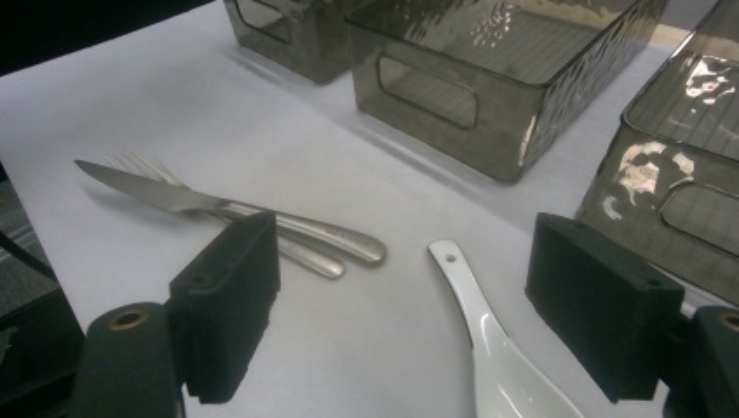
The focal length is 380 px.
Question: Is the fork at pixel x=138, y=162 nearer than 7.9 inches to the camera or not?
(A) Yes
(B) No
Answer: B

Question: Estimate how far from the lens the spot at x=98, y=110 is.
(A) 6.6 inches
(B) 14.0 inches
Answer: B

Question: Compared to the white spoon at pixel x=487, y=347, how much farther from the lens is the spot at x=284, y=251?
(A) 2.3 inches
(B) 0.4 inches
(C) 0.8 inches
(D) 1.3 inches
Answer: A

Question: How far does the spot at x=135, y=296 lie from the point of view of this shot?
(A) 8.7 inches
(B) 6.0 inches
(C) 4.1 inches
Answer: A

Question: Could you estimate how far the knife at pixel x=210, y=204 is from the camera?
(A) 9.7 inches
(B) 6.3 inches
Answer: A

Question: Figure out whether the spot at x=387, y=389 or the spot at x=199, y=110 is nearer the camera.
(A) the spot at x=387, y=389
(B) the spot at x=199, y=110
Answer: A

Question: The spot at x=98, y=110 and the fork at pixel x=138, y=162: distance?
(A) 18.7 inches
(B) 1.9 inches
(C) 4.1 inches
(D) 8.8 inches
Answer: C

